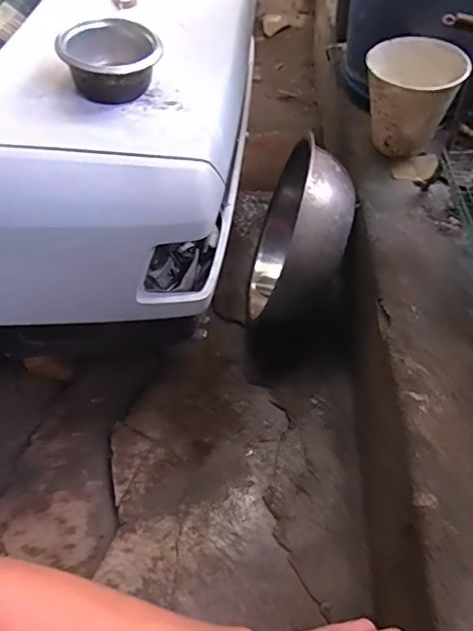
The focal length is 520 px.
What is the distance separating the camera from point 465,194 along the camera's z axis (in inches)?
52.07

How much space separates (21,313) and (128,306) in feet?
0.859

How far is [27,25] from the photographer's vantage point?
1.214 meters

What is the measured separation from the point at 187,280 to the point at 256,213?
87.6cm

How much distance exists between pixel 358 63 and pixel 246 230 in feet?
2.359

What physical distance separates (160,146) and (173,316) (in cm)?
40.4

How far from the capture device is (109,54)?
108.0 cm

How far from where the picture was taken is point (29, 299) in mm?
1206

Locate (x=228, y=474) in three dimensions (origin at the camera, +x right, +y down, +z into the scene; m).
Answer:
(-0.023, 0.457, 1.511)

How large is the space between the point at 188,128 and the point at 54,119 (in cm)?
30.0

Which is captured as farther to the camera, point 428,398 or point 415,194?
point 415,194

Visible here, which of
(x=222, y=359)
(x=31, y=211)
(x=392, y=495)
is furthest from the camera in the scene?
(x=222, y=359)

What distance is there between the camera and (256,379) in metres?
1.665

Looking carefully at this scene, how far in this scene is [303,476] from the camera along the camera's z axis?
58.77 inches

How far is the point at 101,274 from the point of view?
1144mm

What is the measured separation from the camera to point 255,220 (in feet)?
6.881

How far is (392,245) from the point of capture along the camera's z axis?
1360mm

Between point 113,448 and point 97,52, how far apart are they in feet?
3.452

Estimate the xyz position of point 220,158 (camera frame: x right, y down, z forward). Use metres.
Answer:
(-0.036, -0.354, 1.159)

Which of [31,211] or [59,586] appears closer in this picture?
[59,586]

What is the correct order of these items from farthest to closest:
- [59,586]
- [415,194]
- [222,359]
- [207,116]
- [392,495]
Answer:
[222,359], [415,194], [392,495], [207,116], [59,586]

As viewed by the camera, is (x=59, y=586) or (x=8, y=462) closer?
(x=59, y=586)

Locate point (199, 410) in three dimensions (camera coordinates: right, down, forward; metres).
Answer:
(-0.115, 0.291, 1.616)
